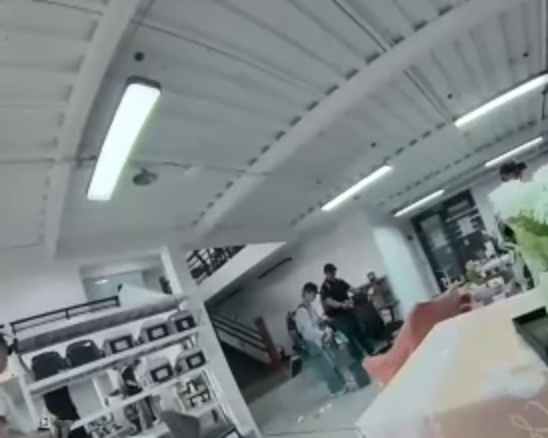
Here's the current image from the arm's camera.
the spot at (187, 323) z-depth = 3.6 m
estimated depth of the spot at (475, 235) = 4.4 m
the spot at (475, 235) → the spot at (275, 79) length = 4.0 m
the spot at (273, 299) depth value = 5.7 m
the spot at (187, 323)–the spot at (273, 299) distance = 2.4 m
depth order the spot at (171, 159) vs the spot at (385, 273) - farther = the spot at (385, 273)
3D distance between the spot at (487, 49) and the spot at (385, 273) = 3.4 m
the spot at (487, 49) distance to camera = 2.6 m
